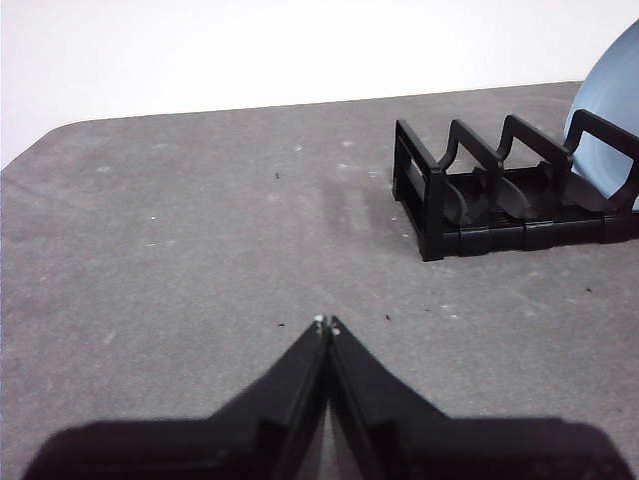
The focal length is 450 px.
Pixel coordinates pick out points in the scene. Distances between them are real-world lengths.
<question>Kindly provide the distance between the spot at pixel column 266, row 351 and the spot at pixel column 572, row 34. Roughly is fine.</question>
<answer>Roughly 77 centimetres.</answer>
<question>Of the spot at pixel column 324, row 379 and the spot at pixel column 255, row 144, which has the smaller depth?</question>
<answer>Going with the spot at pixel column 324, row 379.</answer>
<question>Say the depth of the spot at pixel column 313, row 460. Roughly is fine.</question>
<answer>Somewhere near 10 centimetres.</answer>
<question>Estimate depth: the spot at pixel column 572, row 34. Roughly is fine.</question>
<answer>It's about 76 centimetres away.</answer>
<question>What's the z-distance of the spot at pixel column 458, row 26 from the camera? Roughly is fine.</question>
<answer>73 centimetres or so.</answer>
